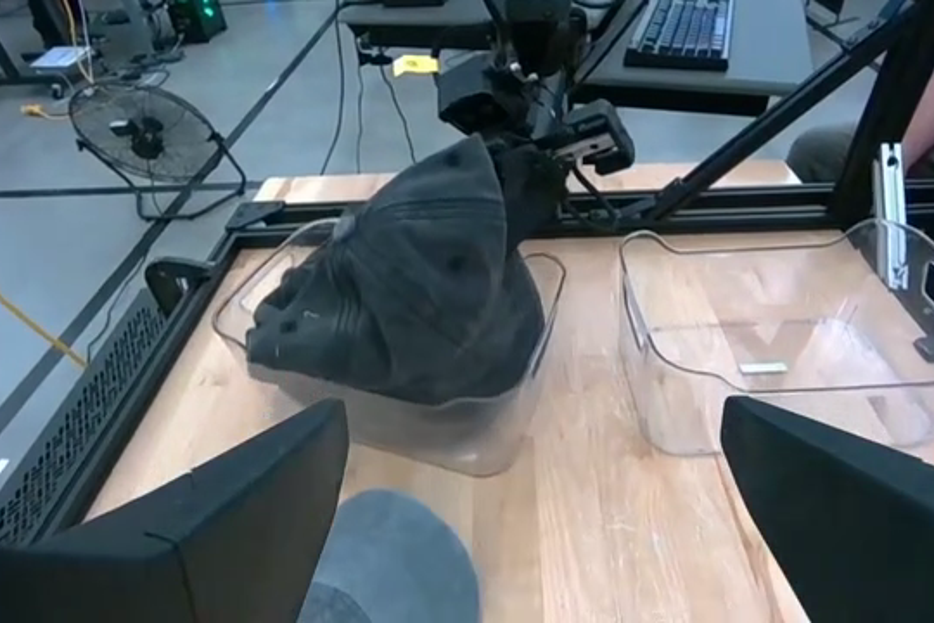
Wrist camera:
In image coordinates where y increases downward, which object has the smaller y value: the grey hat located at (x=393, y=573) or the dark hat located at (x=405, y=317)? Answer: the dark hat
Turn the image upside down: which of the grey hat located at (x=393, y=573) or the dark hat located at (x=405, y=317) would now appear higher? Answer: the grey hat
